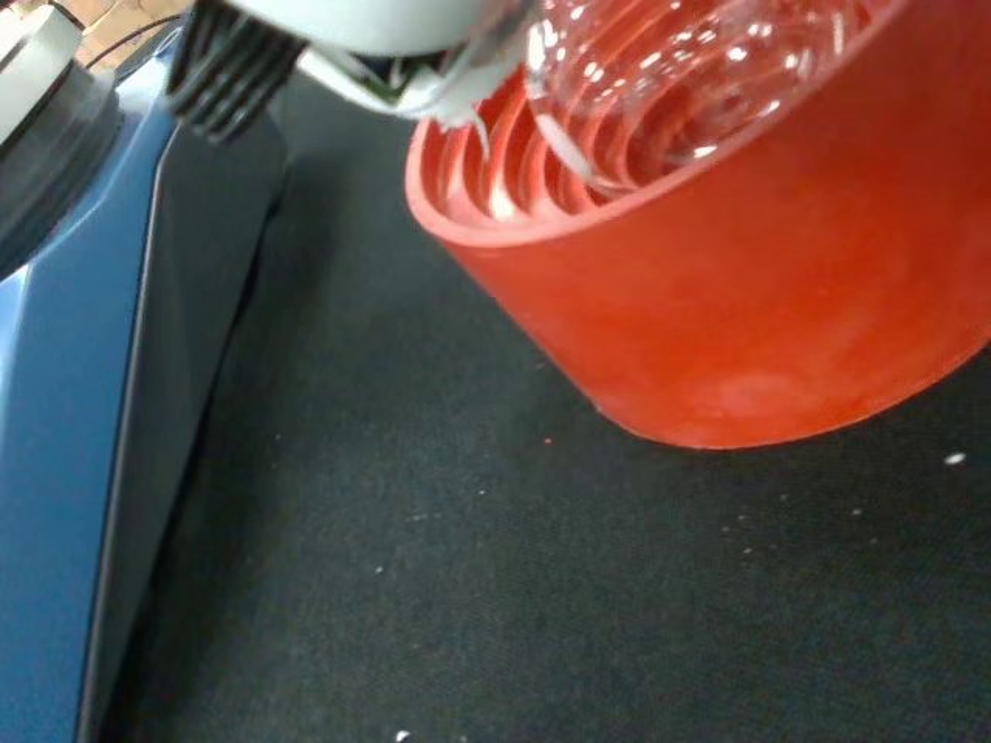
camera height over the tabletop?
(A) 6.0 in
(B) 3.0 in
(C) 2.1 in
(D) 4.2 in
(D)
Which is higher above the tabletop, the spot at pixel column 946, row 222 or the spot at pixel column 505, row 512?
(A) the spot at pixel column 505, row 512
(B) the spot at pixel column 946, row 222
(B)
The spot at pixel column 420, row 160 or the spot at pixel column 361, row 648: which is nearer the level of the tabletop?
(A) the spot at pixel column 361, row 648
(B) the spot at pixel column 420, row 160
(A)
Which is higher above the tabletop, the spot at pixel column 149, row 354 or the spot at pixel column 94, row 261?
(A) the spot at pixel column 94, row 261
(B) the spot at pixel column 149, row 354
(A)
